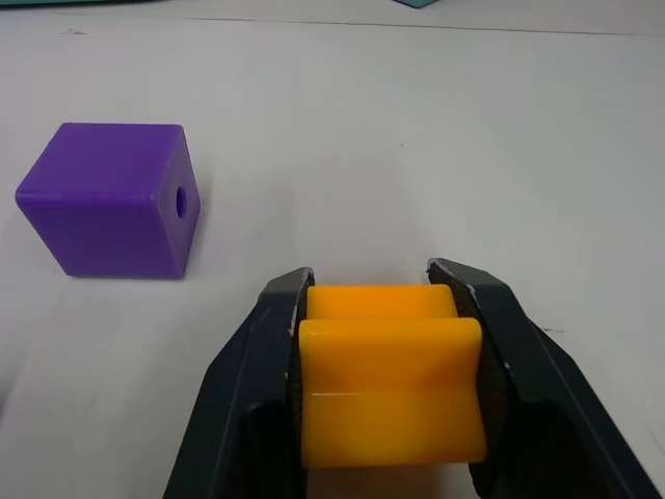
From this vantage point, how far off is the orange-yellow block near (390, 384)? No need to be exact.
Answer:
~69 mm
how far apart the purple block near (104, 213) and the orange-yellow block near (390, 384)
No need to be exact.
Answer:
~75 mm
I need to know: is the purple block near (104, 213) over 200 mm from the camera? Write 1 for yes and 0 for no.
Answer:
0
Between point (273, 295) and point (54, 231), which is at greater depth?
Answer:
Point (54, 231)
